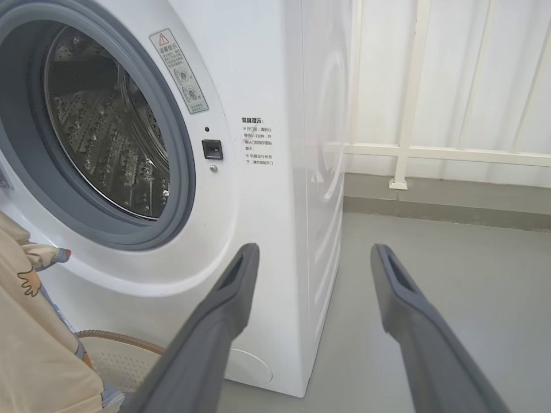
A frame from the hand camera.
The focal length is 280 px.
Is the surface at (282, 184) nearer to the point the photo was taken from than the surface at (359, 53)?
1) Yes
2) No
1
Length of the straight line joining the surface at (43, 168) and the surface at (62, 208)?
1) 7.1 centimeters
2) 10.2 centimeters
1
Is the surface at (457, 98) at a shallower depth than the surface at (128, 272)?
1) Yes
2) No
2
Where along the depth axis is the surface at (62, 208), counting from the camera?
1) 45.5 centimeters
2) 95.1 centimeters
1
